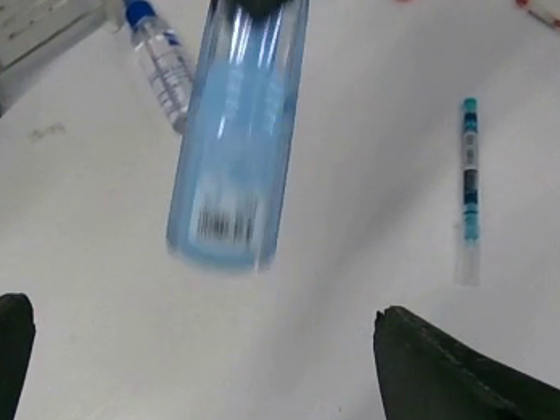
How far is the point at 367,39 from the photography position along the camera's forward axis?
49.7 cm

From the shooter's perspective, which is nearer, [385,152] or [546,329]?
[546,329]

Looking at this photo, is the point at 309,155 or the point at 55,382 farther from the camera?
the point at 309,155

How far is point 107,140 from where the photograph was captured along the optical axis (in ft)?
1.452

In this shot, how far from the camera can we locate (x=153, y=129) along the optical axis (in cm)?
44.9

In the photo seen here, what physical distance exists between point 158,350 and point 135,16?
245 mm

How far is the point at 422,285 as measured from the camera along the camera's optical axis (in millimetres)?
414

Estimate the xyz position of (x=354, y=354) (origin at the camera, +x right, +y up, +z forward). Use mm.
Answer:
(46, -90, 391)

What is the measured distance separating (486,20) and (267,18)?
0.415m

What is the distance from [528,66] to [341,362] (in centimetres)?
27.2

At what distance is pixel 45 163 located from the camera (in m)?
0.431

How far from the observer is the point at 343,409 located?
37.6 centimetres

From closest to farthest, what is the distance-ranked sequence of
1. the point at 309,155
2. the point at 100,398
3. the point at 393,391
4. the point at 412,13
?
1. the point at 393,391
2. the point at 100,398
3. the point at 309,155
4. the point at 412,13

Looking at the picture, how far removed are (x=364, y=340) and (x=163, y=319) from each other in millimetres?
126

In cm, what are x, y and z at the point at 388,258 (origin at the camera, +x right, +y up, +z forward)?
(7.0, -3.2, 42.1)

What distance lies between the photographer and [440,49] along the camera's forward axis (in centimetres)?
49.8

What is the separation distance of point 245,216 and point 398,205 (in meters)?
0.301

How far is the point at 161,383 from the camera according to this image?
1.226 ft

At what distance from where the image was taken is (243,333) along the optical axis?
0.391 meters

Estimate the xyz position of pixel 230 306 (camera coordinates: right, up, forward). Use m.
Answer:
(-0.031, -0.061, 0.398)

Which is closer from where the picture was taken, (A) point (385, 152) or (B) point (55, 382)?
(B) point (55, 382)

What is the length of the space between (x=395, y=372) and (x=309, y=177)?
31.5 cm

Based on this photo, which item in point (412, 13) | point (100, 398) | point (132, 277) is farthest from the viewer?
point (412, 13)
